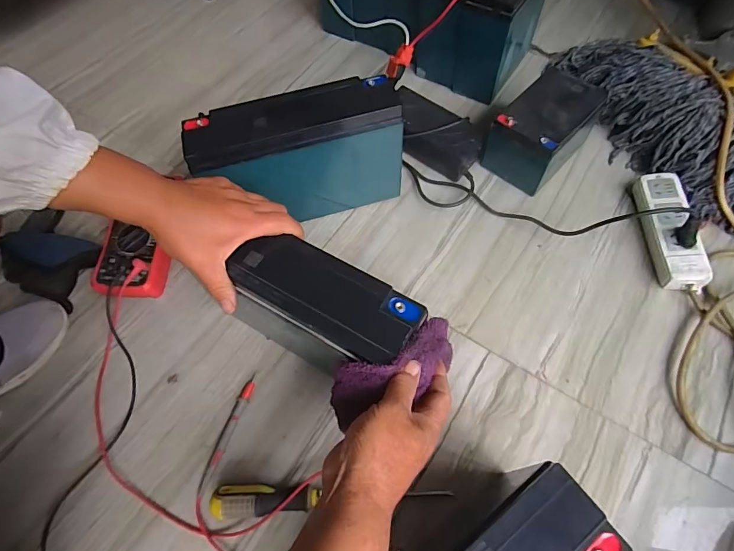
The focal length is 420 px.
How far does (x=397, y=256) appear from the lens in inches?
23.56

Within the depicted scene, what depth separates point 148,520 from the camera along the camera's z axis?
462 mm

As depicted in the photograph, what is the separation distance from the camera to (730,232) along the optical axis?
0.59 m

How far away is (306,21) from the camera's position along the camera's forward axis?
2.996 ft

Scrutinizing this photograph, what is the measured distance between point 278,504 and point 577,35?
3.287 ft

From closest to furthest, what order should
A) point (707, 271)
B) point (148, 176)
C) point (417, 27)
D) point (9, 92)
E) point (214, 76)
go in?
1. point (9, 92)
2. point (148, 176)
3. point (707, 271)
4. point (417, 27)
5. point (214, 76)

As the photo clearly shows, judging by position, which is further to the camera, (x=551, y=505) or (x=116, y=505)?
(x=116, y=505)

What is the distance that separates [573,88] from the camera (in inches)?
24.25

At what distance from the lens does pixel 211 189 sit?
40.0 cm

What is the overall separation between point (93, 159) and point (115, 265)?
11.15 inches

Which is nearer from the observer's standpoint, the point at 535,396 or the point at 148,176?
the point at 148,176

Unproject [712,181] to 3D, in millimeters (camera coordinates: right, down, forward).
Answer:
(494, -135, 596)

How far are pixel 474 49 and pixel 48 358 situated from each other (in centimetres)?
77.3

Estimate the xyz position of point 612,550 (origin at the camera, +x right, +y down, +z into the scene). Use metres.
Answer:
(0.170, 0.190, 0.291)

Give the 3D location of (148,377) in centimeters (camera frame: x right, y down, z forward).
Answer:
(-27.8, 12.9, 53.9)

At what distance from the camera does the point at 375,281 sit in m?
0.39

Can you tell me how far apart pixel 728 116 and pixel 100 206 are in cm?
79.9

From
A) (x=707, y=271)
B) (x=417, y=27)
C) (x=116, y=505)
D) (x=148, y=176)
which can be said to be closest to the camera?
(x=148, y=176)

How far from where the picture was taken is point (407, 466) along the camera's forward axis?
0.961 ft

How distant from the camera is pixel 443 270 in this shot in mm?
585

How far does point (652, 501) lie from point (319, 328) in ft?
1.31

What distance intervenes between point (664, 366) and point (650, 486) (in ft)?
0.47

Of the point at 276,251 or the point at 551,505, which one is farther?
the point at 276,251
